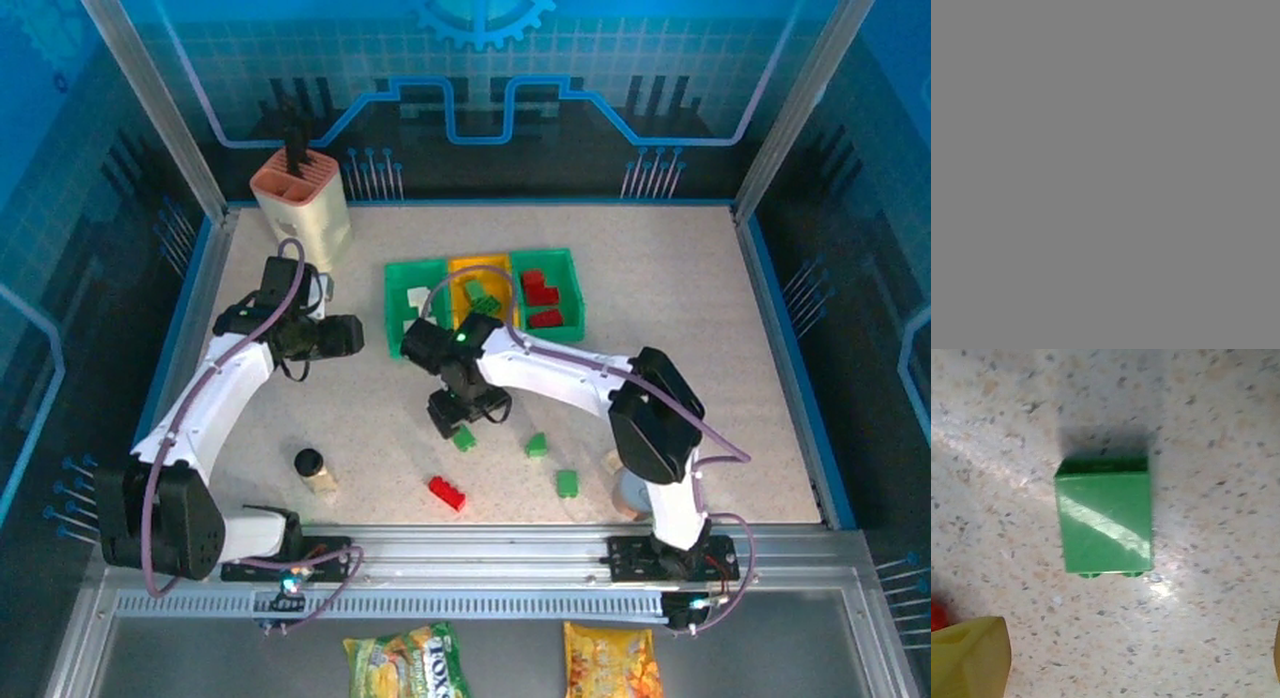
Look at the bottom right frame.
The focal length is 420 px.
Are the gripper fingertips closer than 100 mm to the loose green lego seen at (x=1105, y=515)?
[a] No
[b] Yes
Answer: [b]
